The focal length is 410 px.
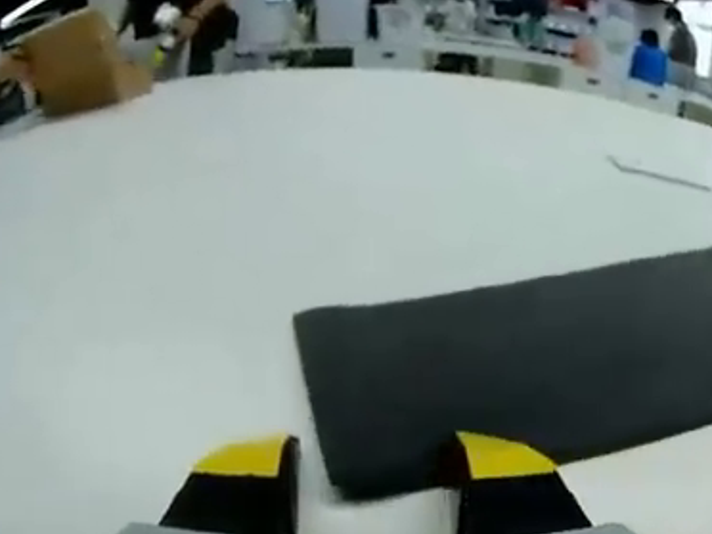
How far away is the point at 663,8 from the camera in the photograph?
3805 millimetres

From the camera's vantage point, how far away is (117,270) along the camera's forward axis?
0.223m

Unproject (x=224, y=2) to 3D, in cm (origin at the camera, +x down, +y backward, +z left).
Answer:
(-87.6, -109.7, 44.5)

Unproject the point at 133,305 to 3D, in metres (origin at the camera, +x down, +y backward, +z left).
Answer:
(0.020, -0.195, 0.120)

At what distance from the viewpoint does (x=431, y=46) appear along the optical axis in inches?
78.68

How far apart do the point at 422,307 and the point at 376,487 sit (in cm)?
9.4

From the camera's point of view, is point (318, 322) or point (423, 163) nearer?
point (318, 322)

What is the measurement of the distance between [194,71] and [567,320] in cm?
131.7

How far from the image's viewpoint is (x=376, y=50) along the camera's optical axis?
200.9cm

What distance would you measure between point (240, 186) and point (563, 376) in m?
0.274

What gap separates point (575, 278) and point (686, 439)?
0.371ft

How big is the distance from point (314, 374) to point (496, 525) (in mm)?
102

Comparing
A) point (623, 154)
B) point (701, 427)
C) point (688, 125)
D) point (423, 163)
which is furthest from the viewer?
point (688, 125)

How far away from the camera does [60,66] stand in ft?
2.161

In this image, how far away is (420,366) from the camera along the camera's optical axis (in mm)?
160

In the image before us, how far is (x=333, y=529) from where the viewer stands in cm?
10.5

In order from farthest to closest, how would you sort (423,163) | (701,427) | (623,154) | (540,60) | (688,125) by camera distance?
(540,60) → (688,125) → (623,154) → (423,163) → (701,427)

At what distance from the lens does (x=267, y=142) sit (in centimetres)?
42.4

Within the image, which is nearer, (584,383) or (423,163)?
(584,383)

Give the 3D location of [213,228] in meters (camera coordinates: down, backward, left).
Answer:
(-0.026, -0.263, 0.097)

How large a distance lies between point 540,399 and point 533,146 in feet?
1.183

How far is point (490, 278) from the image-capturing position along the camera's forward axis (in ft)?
0.689
